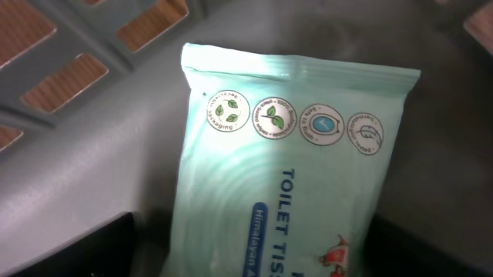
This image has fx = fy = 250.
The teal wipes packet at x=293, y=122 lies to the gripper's right.
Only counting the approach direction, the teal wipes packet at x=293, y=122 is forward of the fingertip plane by 2 centimetres.
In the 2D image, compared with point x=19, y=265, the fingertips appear higher.
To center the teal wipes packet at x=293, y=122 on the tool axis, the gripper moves 2 centimetres to the right and 4 centimetres up.
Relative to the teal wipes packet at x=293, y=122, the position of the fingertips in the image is lower.
